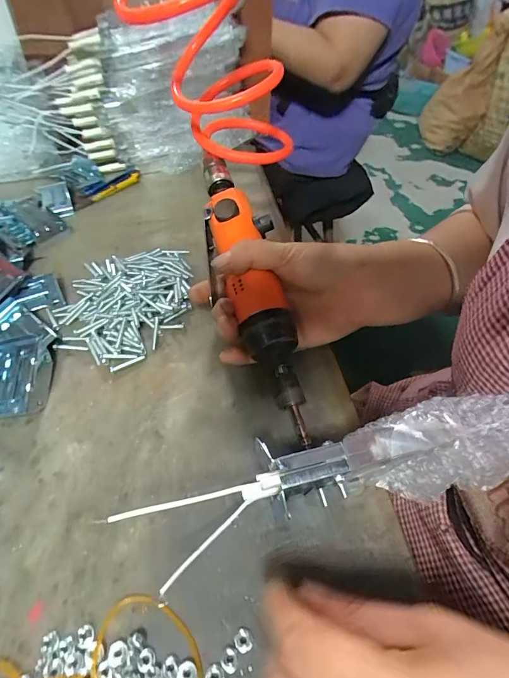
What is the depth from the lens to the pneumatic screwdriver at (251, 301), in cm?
29.1
